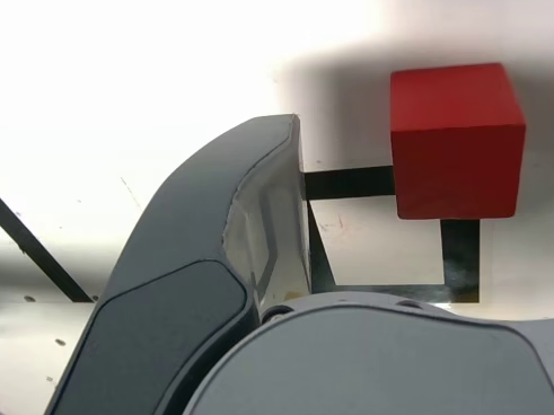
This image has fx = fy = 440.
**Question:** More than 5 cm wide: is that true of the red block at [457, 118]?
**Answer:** nope

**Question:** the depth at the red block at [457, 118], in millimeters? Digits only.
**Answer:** 131

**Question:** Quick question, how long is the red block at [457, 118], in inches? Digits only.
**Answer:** 2

